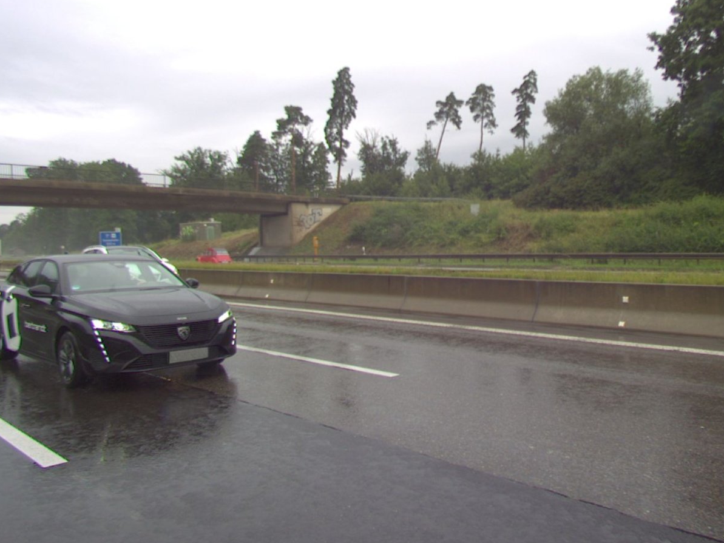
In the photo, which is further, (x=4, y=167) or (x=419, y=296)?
(x=4, y=167)

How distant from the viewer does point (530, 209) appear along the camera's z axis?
52298 mm

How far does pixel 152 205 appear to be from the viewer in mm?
53323

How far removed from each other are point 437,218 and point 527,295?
41.4 m

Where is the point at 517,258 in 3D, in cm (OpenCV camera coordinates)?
(990, -76, 3732)

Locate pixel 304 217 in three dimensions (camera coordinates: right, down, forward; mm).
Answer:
(-5528, -5288, 61451)

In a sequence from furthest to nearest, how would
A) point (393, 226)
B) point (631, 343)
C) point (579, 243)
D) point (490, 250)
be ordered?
point (393, 226) → point (490, 250) → point (579, 243) → point (631, 343)

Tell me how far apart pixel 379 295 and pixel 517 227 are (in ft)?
108

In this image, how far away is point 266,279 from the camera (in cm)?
1795

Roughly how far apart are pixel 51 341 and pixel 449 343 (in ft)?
24.7

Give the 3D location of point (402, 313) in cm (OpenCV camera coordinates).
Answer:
(94, 90, 1356)

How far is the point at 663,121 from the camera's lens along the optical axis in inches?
1765

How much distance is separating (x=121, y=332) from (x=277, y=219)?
185 feet

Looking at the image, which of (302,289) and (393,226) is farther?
(393,226)

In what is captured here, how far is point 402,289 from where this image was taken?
13.8 metres

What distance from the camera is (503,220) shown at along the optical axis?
49.1 m

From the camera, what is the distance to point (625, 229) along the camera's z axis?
36265mm

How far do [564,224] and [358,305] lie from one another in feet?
96.4

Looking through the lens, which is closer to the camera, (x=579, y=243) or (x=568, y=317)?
(x=568, y=317)

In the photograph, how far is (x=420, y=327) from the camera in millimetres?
11165

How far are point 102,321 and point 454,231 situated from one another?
138 feet

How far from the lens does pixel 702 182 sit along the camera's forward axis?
4330 centimetres

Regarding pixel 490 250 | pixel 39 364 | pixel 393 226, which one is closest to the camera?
pixel 39 364
